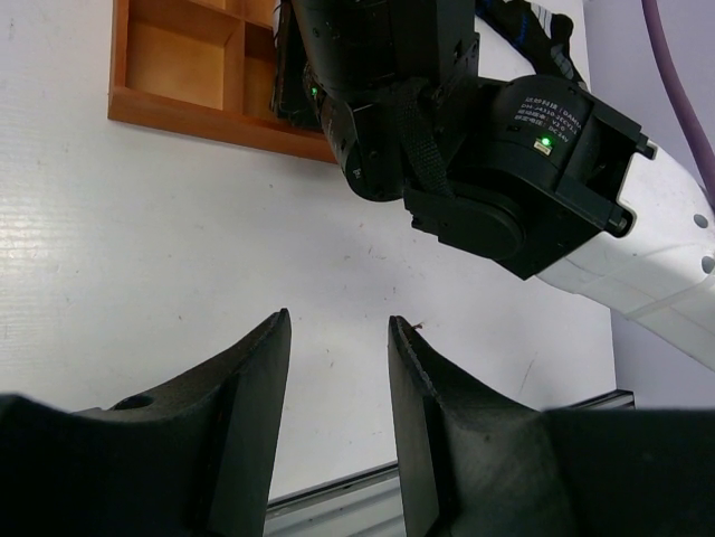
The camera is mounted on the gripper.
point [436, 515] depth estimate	2.8in.
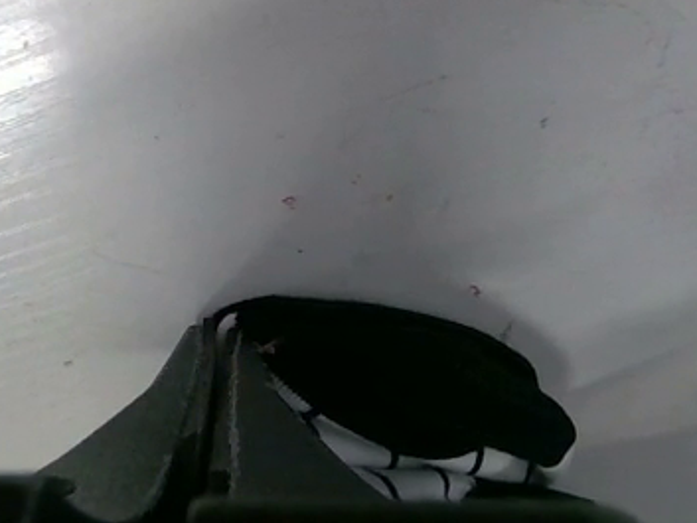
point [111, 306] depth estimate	5.6in.
